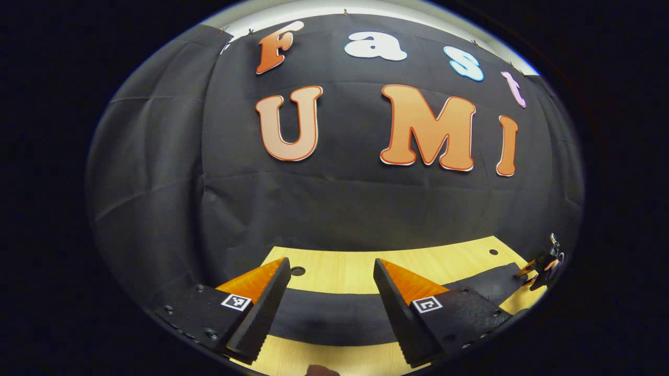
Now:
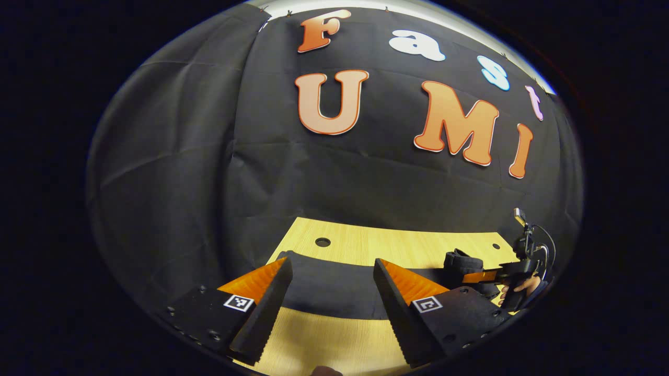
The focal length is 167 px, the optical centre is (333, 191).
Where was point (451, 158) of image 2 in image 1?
[427, 169]
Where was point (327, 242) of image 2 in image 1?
[302, 271]
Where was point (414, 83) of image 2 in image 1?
[373, 91]
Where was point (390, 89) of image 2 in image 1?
[348, 101]
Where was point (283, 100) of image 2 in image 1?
[247, 127]
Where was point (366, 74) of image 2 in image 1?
[319, 89]
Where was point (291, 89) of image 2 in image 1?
[253, 115]
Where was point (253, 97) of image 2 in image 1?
[216, 129]
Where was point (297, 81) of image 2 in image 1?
[257, 106]
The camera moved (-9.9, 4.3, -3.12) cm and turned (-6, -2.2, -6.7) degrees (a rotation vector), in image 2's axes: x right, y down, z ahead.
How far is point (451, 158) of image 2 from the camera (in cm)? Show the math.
In image 1: (427, 169)
Lens distortion: too large to triangulate
Depth ≈ 51.5 cm
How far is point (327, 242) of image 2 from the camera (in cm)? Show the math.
In image 1: (302, 271)
Lens distortion: too large to triangulate
Depth ≈ 58.7 cm
